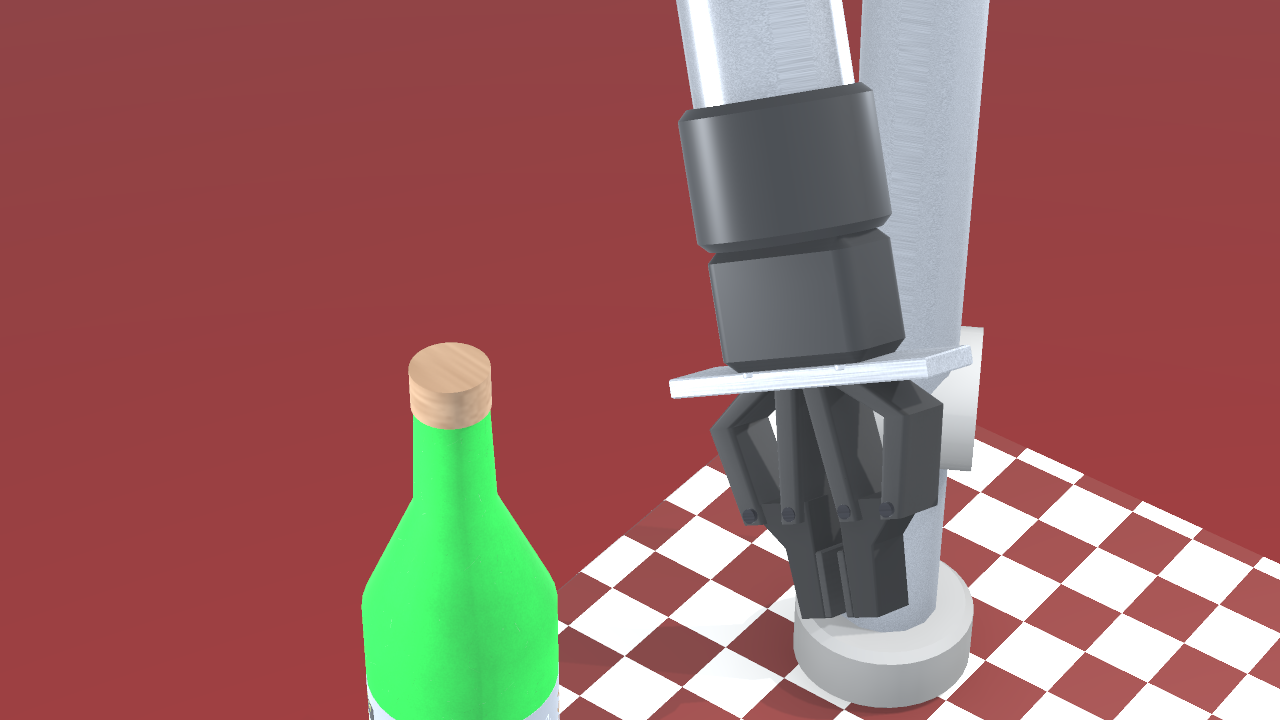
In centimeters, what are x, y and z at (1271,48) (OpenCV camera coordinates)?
(70.5, -34.8, 339.5)

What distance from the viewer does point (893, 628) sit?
1.387 m

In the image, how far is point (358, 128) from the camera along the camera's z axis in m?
3.260

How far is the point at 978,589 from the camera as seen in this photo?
1463mm

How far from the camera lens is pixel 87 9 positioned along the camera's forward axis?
11.317 feet

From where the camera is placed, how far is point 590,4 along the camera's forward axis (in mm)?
3463

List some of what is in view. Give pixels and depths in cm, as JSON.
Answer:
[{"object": "bottle", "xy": [458, 571], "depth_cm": 114.1}]

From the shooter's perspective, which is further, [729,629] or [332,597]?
[332,597]

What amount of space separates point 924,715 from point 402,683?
32.3cm

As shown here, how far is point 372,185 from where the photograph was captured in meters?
3.175

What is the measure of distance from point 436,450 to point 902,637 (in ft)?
1.131

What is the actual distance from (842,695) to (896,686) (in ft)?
0.087

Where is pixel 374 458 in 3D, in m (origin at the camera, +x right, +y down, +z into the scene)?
(-0.247, 0.091, 2.824)

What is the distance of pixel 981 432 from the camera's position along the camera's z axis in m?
1.557

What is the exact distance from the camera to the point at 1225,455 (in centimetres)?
283.3

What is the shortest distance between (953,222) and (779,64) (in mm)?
363

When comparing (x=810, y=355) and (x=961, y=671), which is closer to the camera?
(x=810, y=355)
